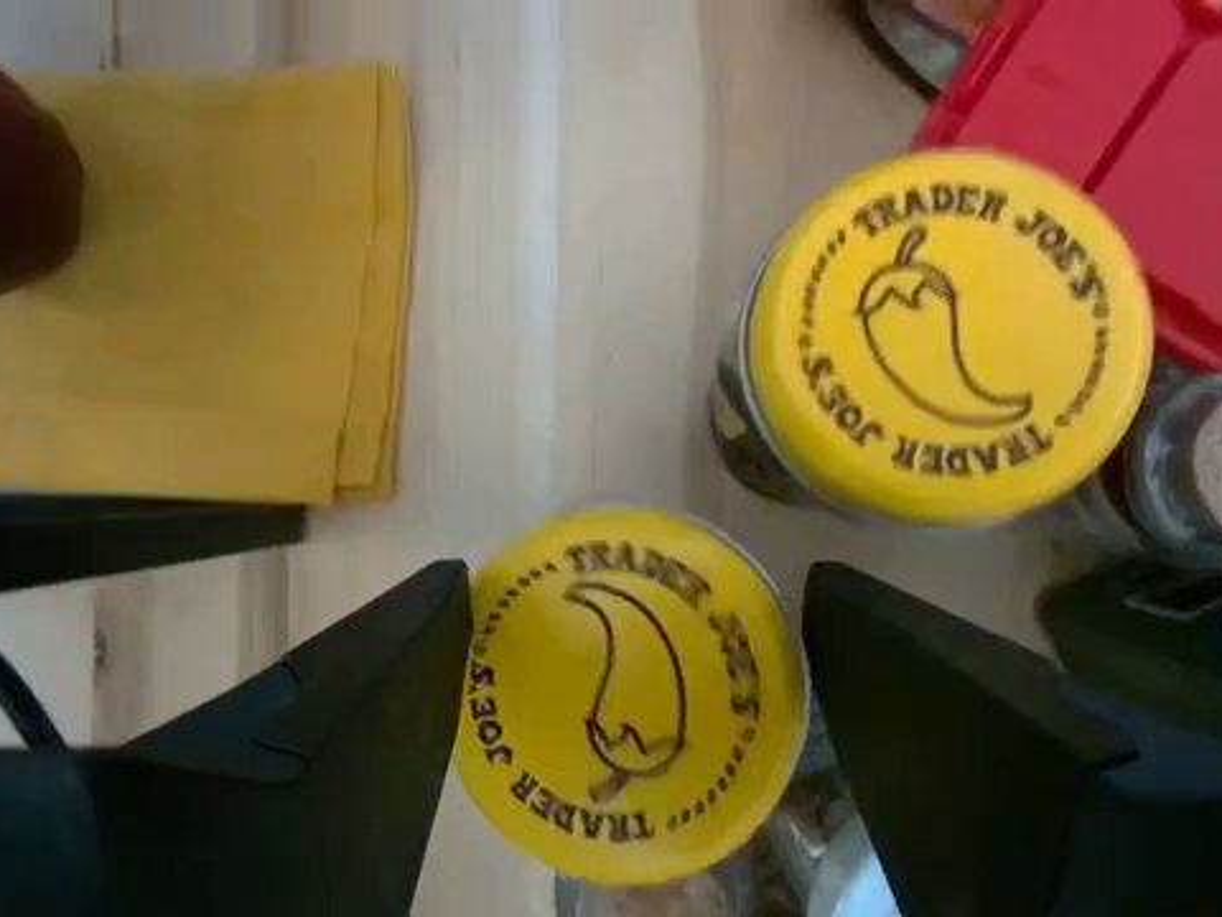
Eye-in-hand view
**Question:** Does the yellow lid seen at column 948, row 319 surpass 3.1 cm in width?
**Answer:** Yes

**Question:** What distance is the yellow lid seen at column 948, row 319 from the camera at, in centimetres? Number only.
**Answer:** 10.4

